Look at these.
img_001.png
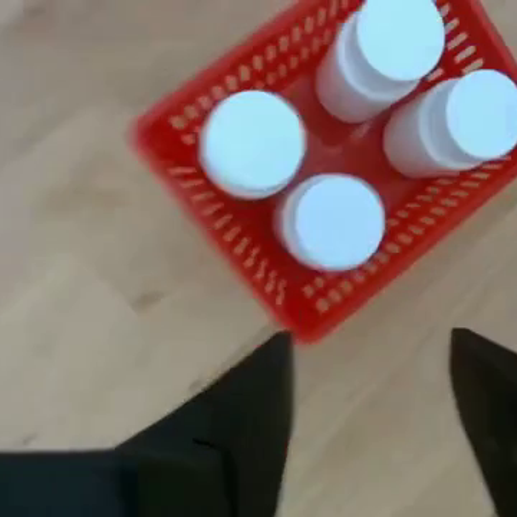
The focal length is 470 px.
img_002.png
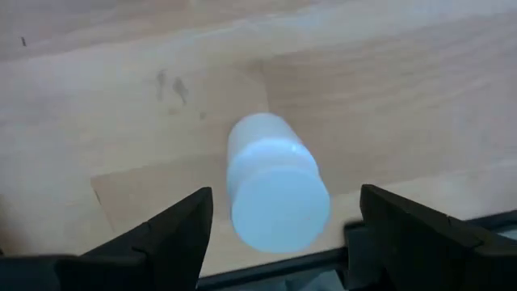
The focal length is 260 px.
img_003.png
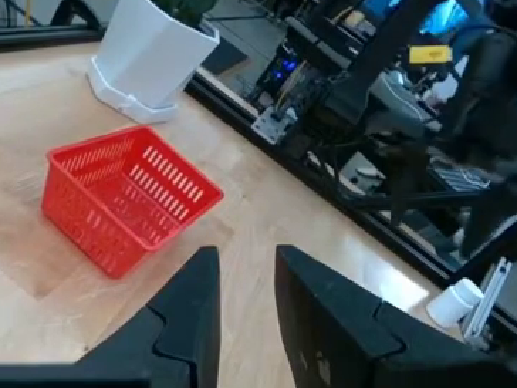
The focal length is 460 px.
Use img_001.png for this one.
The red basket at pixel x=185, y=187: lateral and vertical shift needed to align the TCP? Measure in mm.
Left by 66mm / up by 21mm

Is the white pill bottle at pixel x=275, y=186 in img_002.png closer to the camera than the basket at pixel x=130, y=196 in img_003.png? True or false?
True

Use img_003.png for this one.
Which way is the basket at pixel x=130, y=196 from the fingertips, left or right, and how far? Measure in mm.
Left by 84mm

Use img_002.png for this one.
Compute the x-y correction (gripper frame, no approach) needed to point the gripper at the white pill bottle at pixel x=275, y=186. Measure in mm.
Left by 5mm / up by 13mm

